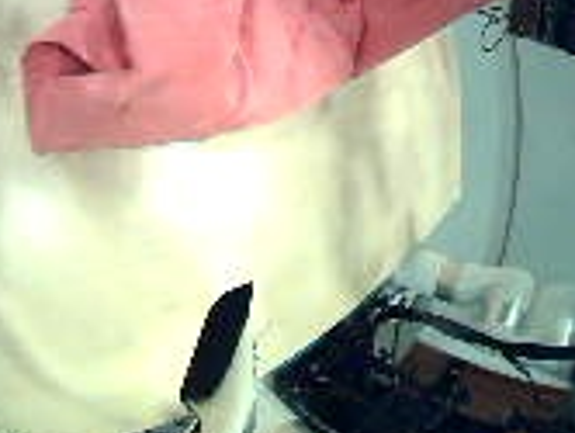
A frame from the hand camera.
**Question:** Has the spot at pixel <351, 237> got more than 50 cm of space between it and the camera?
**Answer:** no

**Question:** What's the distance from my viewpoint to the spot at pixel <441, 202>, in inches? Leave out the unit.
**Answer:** 25.9

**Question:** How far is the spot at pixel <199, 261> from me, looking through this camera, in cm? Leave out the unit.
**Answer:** 24.7

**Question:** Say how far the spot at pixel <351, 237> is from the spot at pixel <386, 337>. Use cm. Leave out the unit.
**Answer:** 116.6

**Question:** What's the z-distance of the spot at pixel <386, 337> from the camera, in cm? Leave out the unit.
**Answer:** 131.0

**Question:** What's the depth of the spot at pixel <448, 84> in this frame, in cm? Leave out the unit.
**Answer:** 56.4

